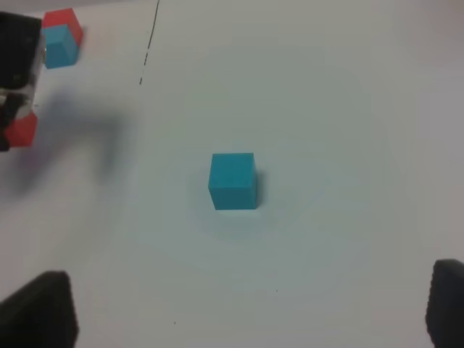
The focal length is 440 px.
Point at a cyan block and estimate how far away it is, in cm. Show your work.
Location: (233, 174)
Endpoints: (232, 154), (233, 209)
Size in pixels = sqrt((233 - 232)^2 + (209 - 154)^2) = 55 px
True size ≈ 5.4 cm
Depth = focal length * true size / size in pixels = 440 * 5.4 / 55 = 43.2 cm
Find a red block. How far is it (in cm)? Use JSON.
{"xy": [60, 17], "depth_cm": 62.3}
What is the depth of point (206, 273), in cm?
40.1
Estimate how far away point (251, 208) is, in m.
0.435
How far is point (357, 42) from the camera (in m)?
0.583
